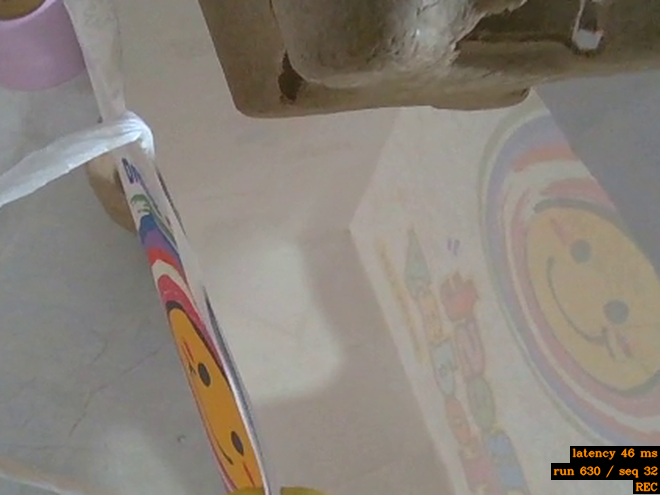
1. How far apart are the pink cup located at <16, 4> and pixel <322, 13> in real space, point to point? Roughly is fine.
15 in.
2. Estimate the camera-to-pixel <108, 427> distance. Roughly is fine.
13 in.
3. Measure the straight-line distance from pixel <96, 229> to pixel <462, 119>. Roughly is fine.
10 in.
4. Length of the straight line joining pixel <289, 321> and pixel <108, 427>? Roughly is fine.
5 in.
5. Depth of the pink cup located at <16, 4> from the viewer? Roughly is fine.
14 in.
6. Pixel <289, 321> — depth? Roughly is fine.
15 in.
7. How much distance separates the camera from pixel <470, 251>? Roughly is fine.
16 in.
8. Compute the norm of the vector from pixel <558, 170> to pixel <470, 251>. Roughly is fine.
3 in.
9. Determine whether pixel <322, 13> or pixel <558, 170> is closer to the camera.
Pixel <322, 13>.
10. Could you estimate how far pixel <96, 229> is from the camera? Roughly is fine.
15 in.
